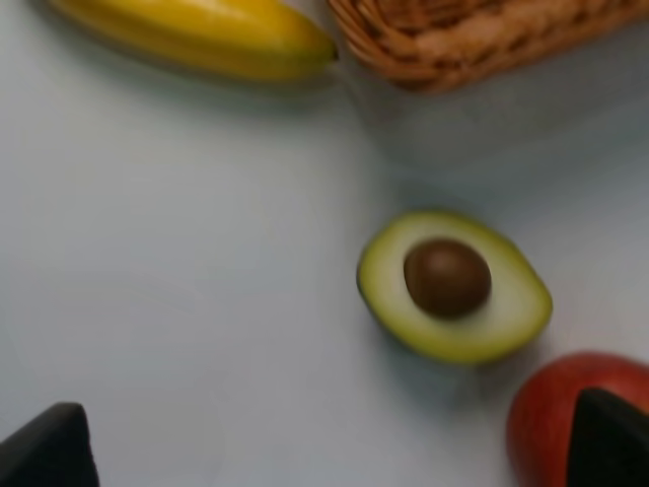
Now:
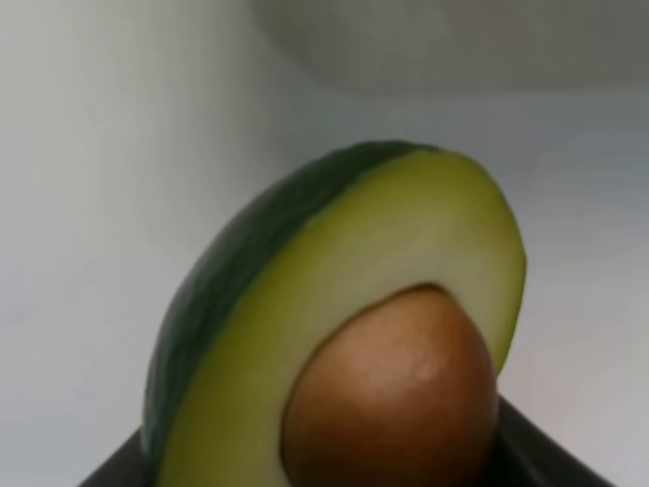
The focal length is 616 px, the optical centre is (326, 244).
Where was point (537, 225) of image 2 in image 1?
[577, 196]
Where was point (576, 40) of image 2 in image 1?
[561, 96]
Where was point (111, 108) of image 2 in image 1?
[337, 199]
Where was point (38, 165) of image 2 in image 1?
[306, 239]
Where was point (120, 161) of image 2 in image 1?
[347, 225]
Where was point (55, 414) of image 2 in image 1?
[340, 381]
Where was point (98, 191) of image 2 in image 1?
[339, 244]
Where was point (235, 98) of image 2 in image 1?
[397, 176]
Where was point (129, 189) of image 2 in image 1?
[354, 238]
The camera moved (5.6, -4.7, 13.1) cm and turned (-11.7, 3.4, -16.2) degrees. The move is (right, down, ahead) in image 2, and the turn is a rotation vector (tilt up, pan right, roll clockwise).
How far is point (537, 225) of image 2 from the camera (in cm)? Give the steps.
Match in image 1: (577, 196)
Lens distortion: small
With the camera's turn undone = (577, 196) rotated by (11.7, -3.4, 16.2) degrees = (562, 138)
Parallax in y = 138 − 225 = -87 px
Pixels from centre = 138 − 244 = -106 px
Depth = (focal length × move down − pixels from centre × move ahead) / parallax = (616 × (-4.7) − (-106) × 13.1) / (-87) = (-2895.2 − (-1388.6)) / (-87) = -1506.6 / (-87) = 17.3 cm
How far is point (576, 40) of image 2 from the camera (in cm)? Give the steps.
Match in image 1: (561, 96)
Lens distortion: small
With the camera's turn undone = (561, 96) rotated by (11.7, -3.4, 16.2) degrees = (584, 33)
Parallax in x = 584 − 576 = 8 px, too small to triangulate
Depth ≈ 15.4 cm
